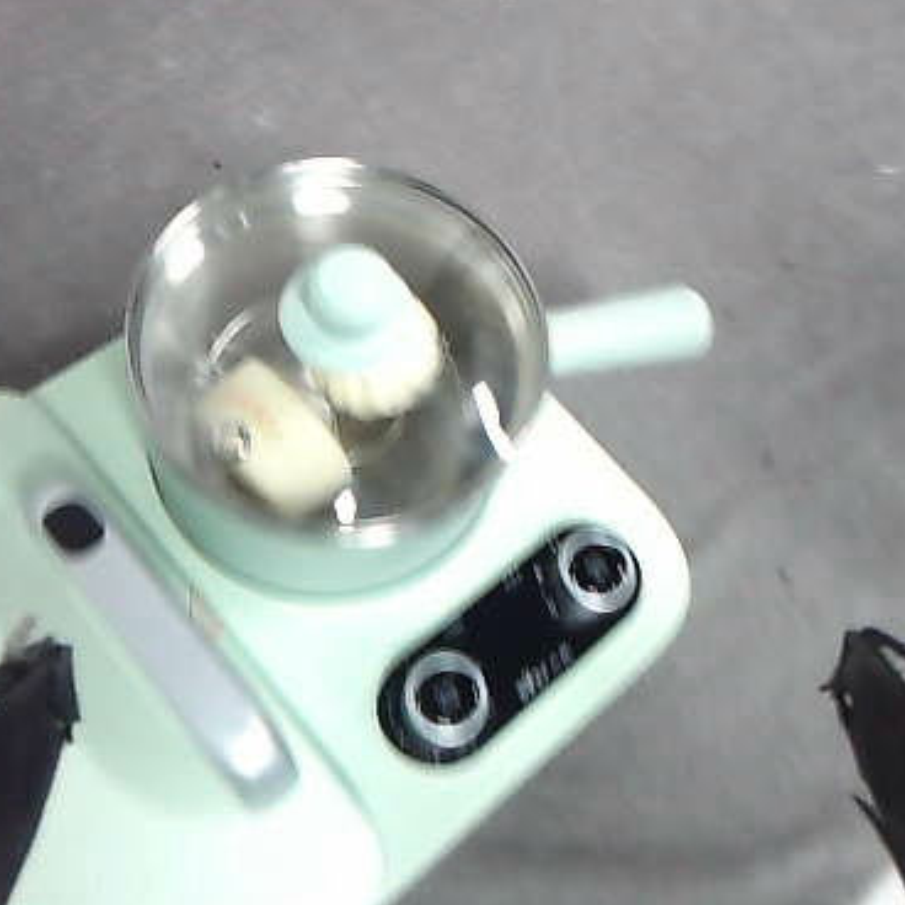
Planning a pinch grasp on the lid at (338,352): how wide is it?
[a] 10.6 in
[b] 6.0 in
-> b
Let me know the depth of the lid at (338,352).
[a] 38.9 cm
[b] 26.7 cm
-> a
